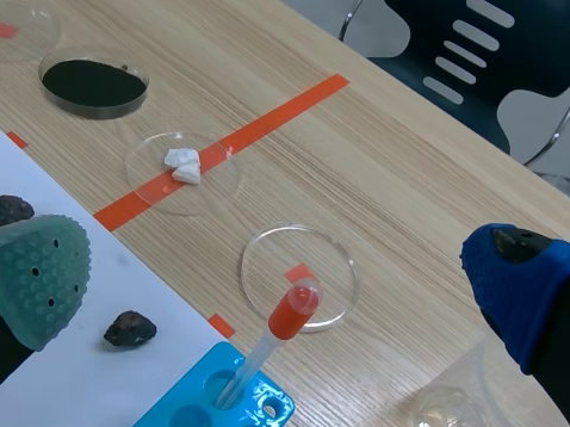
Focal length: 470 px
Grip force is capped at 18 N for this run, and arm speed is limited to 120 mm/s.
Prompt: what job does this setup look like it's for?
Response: It looks like a tabletop science task, handling samples and lab items.

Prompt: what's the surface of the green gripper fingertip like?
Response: It's covered in small raised bumps, with a few dark holes.

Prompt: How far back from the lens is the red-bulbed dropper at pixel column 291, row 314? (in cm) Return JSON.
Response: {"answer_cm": 16}

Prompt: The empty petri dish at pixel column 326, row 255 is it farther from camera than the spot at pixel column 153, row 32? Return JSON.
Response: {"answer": false}

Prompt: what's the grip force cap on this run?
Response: The grip force cap is 18 N.

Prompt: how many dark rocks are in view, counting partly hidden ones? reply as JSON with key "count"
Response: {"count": 2}

